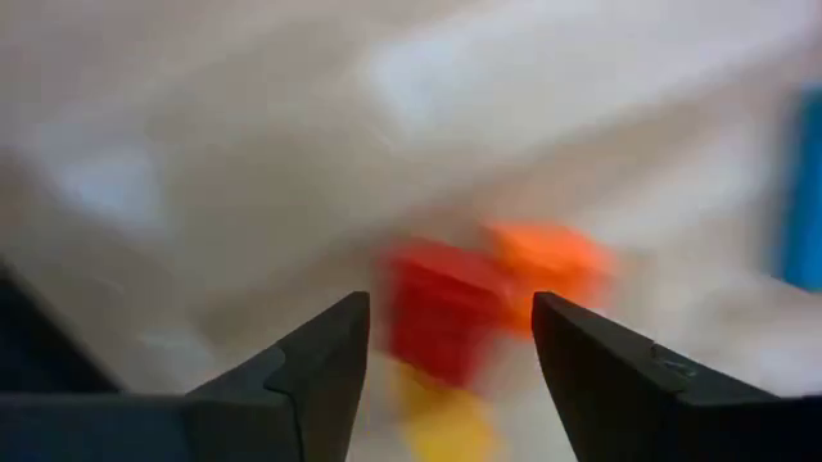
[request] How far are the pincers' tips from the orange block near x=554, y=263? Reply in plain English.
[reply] The Euclidean distance from the gripper fingertips to the orange block near x=554, y=263 is 5.4 centimeters.
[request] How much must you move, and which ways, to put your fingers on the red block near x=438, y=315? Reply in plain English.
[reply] Relative to the jaws and in their own frame, the red block near x=438, y=315 is 0.2 centimeters left, 1.9 centimeters down and 2.9 centimeters forward.
